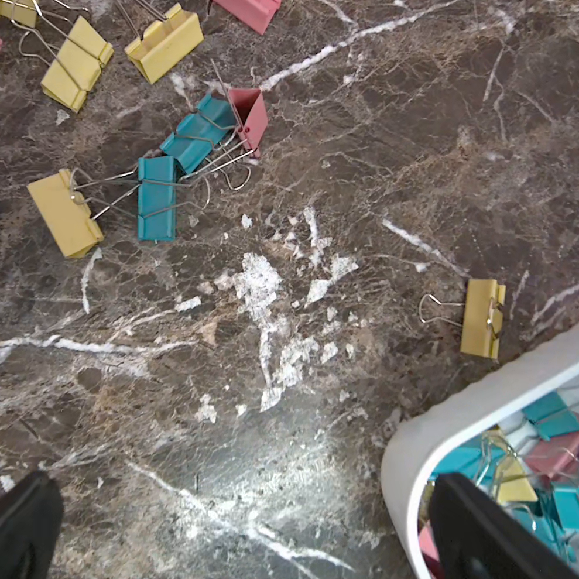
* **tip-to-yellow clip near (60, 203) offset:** 12 centimeters to the left, 1 centimeter up, 18 centimeters forward.
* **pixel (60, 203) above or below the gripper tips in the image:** Above.
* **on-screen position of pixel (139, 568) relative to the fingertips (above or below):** Below.
